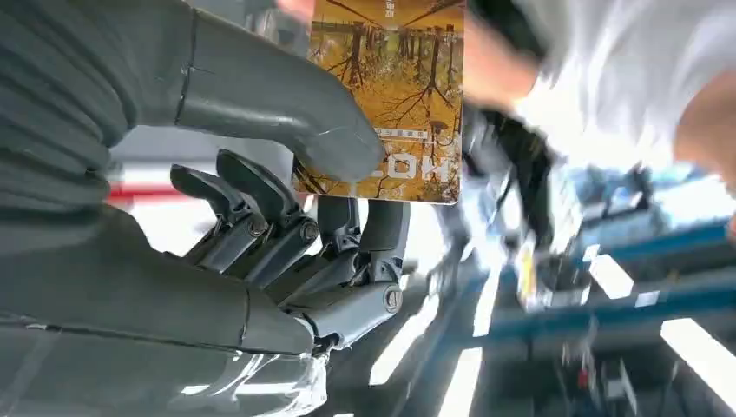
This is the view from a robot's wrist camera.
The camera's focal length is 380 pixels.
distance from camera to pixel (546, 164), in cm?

Around 171.0 centimeters.

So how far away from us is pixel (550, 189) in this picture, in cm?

Estimated at 171.9 centimeters.

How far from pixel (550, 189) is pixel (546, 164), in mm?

Just about 118 millimeters.

